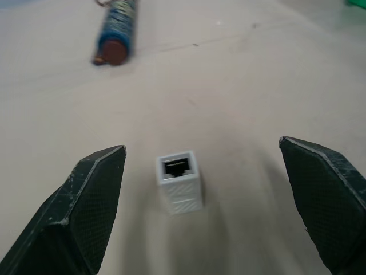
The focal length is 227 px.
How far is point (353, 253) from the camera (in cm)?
6.0
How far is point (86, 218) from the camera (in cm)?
6.3
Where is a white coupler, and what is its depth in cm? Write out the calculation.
Location: (179, 181)
Endpoints: (160, 187), (201, 179)
Span in pixels = sqrt((201 - 160)^2 + (187 - 179)^2) = 42 px
True span ≈ 2.0 cm
Depth = focal length * true span / span in pixels = 227 * 2.0 / 42 = 10.8 cm
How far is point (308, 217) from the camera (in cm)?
8.0
